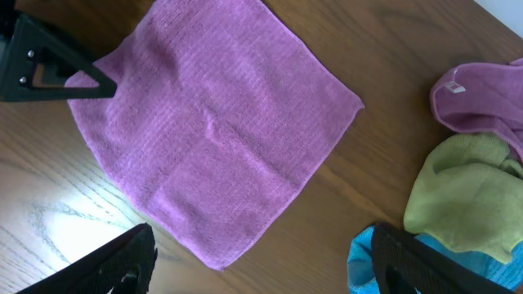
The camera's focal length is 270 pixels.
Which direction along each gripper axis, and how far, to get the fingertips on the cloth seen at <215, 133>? Left: 58 mm, then down: 55 mm, then forward: 243 mm.
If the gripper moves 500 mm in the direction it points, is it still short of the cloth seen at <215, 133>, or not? No.
